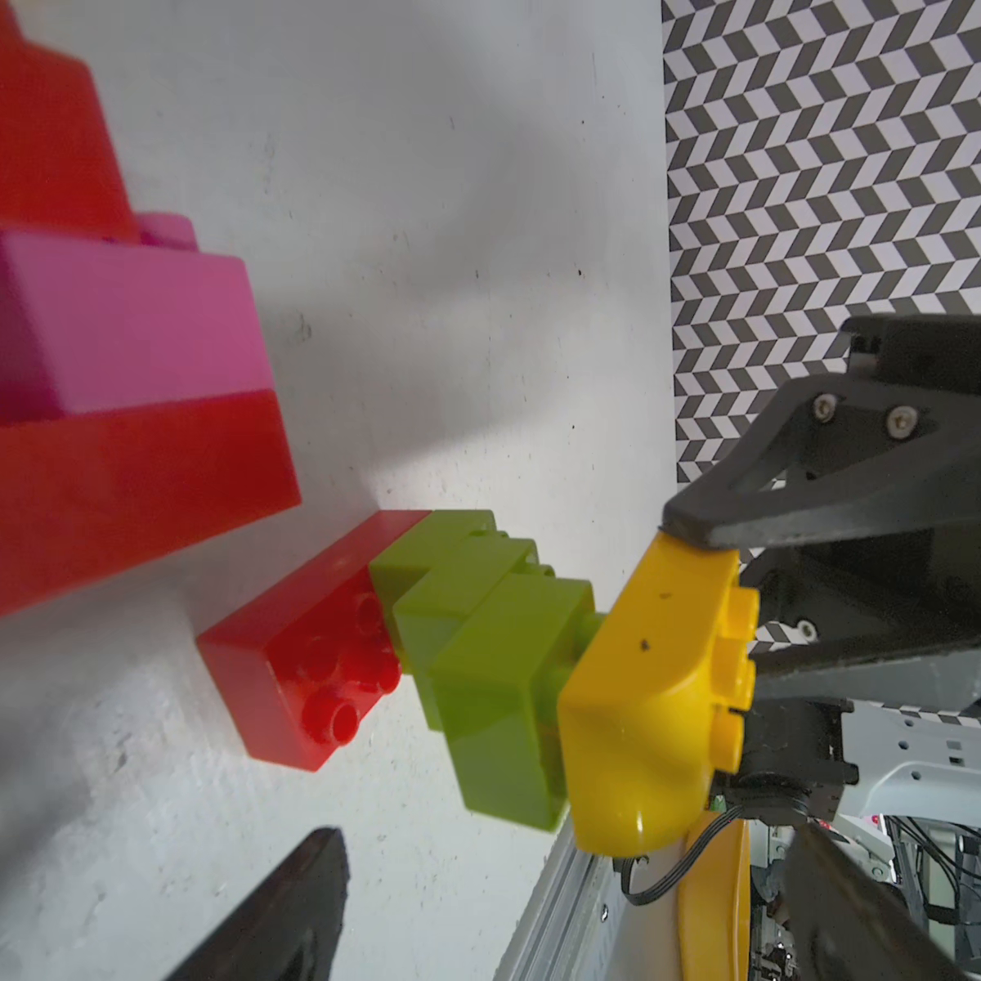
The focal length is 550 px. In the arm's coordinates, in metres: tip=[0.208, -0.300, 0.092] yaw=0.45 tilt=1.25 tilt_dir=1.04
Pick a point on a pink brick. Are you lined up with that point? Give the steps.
Pink brick: at (90, 324)
Going straight down, the gripper lands at: (540, 839)
Offset right in the image ≈ -0.052 m
Offset up in the image ≈ 0.071 m
Image right, in the arm's axes = (cos(yaw), sin(yaw)) = (cos(0.45), sin(0.45)) = (0.900, 0.435)
Image up, in the arm's axes = (-sin(yaw), cos(yaw)) = (-0.435, 0.900)
Move = offset right × image right + offset up × image up = -0.052 × (0.900, 0.435) + 0.071 × (-0.435, 0.900) = (-0.078, 0.041) m
New position = tip + move = (0.208, -0.300) + (-0.078, 0.041) = (0.130, -0.259) m
Distance to move = √((-0.078)² + 0.041²) = 0.088 m
Lined up (within 0.02 m)? 0.088 ≥ 0.02, so no
